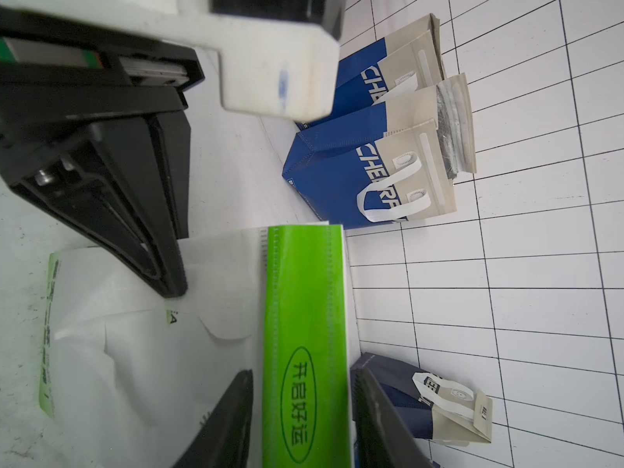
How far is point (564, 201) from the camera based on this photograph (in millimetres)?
493

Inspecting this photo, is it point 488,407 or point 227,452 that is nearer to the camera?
point 227,452

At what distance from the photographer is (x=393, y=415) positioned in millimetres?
71

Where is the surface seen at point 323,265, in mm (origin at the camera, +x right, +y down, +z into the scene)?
(4, 11, 101)

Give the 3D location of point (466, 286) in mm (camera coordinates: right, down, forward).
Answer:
(337, 108, 584)

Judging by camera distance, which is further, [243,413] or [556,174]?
[556,174]

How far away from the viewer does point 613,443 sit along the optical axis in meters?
0.47

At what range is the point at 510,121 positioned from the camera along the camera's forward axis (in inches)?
20.89

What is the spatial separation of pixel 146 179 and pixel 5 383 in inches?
9.21

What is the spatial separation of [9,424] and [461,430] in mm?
608

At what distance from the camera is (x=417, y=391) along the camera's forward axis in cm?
53.1

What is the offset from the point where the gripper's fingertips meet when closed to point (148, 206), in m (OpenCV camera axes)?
(-0.068, -0.061, 0.014)

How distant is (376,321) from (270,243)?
66.3 cm

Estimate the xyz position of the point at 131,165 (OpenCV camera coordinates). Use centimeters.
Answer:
(-7.1, -2.5, 10.0)

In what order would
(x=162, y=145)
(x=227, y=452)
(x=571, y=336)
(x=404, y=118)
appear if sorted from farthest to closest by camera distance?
1. (x=571, y=336)
2. (x=404, y=118)
3. (x=162, y=145)
4. (x=227, y=452)

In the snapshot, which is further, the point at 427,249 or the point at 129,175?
the point at 427,249

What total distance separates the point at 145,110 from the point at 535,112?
65.9cm

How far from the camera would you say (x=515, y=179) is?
53.0 centimetres

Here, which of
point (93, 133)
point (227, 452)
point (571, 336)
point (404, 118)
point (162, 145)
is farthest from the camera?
point (571, 336)

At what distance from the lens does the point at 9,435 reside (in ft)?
0.64

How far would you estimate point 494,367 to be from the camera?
561mm

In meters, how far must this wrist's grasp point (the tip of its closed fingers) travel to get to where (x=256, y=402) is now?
0.02

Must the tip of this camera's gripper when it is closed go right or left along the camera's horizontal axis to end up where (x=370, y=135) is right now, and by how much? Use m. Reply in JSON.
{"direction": "right", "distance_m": 0.096}

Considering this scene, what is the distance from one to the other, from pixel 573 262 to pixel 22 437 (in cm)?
77.0

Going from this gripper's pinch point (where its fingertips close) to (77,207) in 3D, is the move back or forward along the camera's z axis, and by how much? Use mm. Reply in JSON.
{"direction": "forward", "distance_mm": 23}

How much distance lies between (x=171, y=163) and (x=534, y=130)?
2.118ft

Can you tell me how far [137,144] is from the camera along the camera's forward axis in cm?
10.1
